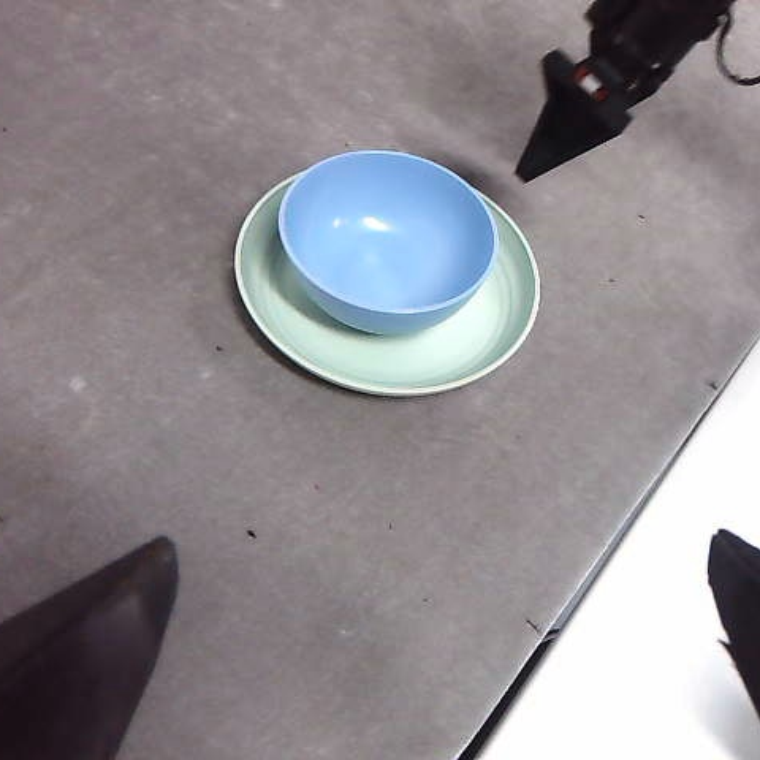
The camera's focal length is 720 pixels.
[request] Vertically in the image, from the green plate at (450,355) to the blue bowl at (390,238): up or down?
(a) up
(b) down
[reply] a
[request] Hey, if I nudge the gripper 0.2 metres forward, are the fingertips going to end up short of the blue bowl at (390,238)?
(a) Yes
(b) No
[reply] a
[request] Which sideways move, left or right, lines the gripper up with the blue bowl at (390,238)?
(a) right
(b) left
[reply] b
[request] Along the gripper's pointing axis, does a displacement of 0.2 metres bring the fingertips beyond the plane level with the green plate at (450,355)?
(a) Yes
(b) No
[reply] b
